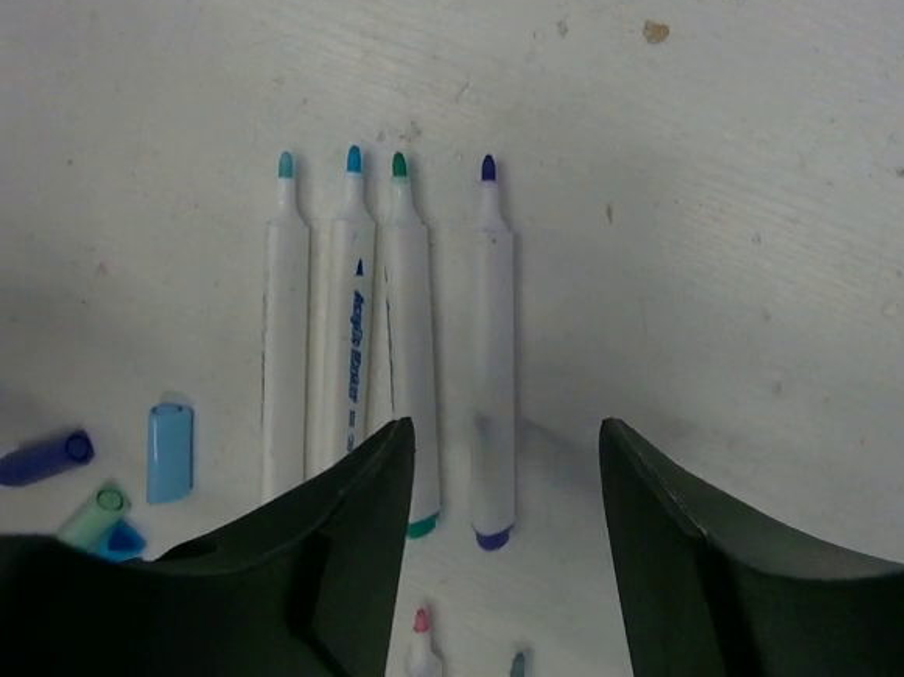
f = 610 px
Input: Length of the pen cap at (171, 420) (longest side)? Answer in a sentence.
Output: The maximum extent of the pen cap at (171, 420) is roughly 1.3 inches.
